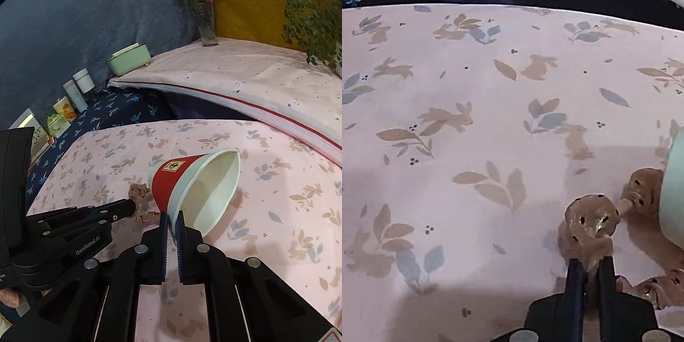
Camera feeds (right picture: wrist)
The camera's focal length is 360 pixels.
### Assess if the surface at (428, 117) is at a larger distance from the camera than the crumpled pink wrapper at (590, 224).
Yes.

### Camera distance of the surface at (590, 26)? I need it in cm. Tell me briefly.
The depth of the surface at (590, 26) is 24.2 cm.

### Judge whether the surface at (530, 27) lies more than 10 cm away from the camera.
Yes.

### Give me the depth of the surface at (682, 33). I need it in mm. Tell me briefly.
The distance from the camera to the surface at (682, 33) is 251 mm.

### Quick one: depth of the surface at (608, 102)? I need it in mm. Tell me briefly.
From the viewpoint of this photo, the surface at (608, 102) is 202 mm away.

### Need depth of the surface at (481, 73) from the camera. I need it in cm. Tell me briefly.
From the viewpoint of this photo, the surface at (481, 73) is 20.9 cm away.

